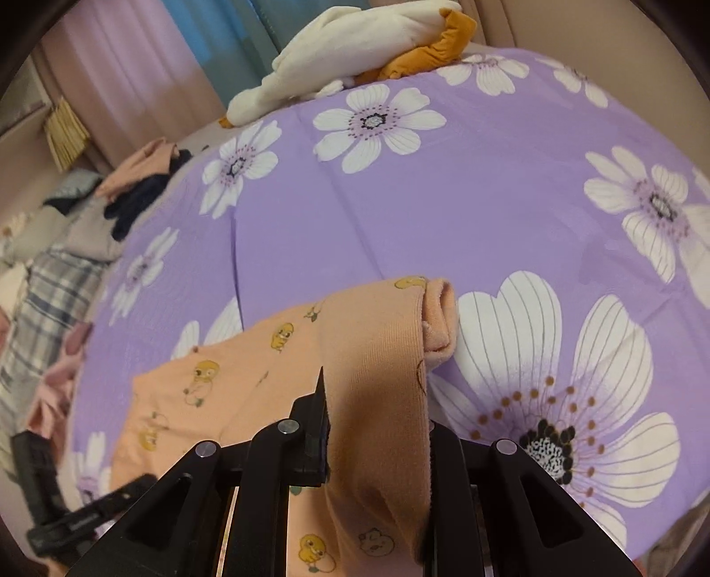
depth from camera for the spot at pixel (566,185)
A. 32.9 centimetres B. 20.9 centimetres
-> B
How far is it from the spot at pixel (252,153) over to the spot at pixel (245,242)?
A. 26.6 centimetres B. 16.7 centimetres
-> A
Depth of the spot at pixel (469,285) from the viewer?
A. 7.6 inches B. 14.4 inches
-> A
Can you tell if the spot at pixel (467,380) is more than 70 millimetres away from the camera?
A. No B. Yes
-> B
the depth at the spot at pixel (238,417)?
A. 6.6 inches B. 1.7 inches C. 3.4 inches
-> A
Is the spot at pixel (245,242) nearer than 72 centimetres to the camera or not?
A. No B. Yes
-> B
